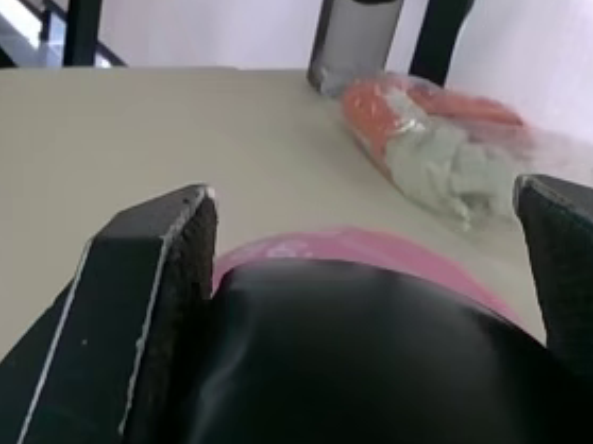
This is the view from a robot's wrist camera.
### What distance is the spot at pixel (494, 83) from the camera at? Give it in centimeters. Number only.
104.0

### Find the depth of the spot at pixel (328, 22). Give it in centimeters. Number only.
86.8

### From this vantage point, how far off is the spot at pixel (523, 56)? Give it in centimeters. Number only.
99.7

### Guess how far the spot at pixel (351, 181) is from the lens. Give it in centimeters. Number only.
73.2

